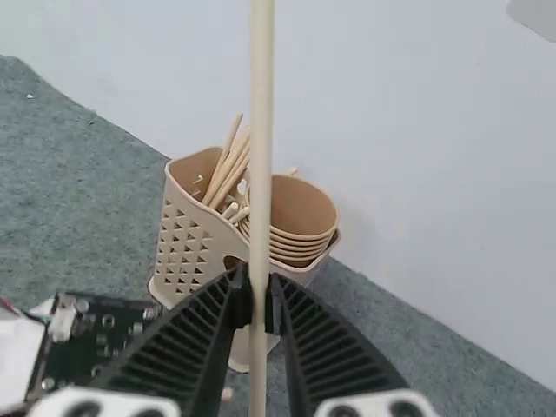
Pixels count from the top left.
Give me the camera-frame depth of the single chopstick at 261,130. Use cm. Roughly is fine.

It's roughly 12 cm from the lens.

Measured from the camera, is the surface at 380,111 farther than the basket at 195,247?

yes

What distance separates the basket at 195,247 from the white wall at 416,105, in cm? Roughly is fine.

Somewhere around 27 cm.

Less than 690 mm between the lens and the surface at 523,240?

yes

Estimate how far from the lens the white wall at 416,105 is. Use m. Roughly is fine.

It's about 0.41 m away.

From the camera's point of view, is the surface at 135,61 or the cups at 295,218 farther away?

The surface at 135,61 is more distant.

